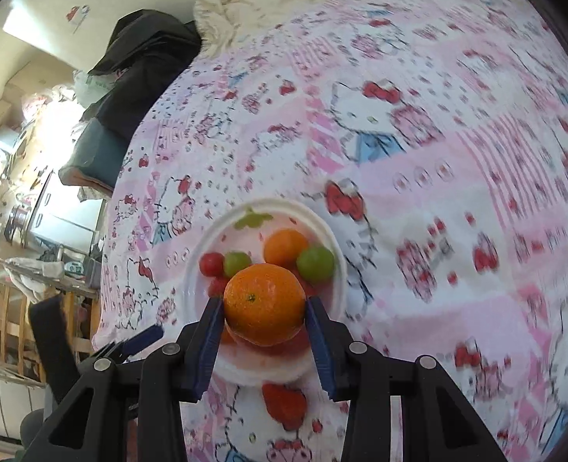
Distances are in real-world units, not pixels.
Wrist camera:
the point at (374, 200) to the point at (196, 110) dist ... 0.44 meters
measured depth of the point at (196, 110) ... 0.45 meters
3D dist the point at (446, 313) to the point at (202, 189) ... 0.34 meters
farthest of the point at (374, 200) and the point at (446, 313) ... the point at (374, 200)
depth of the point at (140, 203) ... 0.39 meters
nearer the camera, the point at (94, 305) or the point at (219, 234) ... the point at (219, 234)
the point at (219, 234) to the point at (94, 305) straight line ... 1.66 meters
